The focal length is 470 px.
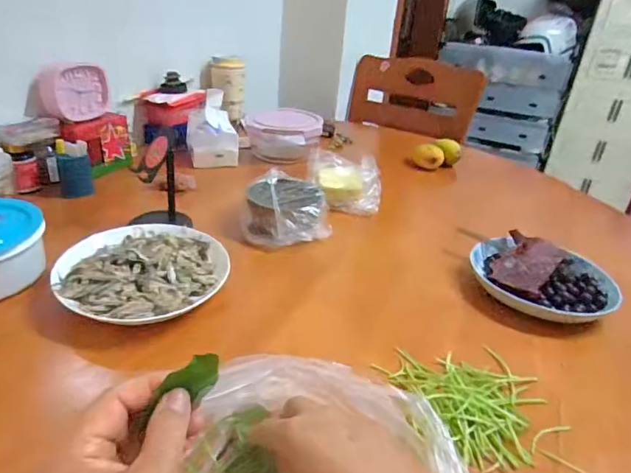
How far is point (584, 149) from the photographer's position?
2.513m

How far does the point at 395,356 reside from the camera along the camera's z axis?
0.513 meters

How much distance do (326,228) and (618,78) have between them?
226.2 centimetres

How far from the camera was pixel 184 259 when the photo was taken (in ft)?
1.917

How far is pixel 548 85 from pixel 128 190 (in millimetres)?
2222

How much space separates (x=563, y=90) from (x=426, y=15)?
2.516ft

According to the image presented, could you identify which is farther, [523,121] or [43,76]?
[523,121]

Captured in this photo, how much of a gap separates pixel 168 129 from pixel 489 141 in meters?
2.013

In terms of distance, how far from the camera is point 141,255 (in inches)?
22.65

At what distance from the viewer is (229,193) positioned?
82.1cm

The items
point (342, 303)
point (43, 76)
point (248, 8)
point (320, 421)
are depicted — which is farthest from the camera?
point (248, 8)

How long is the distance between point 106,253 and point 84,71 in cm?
43.9

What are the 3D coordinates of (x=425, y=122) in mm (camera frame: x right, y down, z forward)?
(371, -388, 1630)

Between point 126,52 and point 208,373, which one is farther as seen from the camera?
point 126,52

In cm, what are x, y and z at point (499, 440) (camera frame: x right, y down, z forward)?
(16.2, 18.1, 43.1)

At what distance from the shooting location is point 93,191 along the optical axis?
74.0 centimetres

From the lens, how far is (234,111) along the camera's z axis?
121.8 centimetres

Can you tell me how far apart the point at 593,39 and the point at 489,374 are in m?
2.449

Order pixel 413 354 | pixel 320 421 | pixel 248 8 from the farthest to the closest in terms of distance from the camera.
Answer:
pixel 248 8 → pixel 413 354 → pixel 320 421

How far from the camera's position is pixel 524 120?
244.5 cm

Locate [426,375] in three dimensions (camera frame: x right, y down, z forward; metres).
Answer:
(0.112, 0.142, 0.487)

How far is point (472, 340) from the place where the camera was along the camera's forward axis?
1.779ft

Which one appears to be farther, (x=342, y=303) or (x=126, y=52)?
(x=126, y=52)
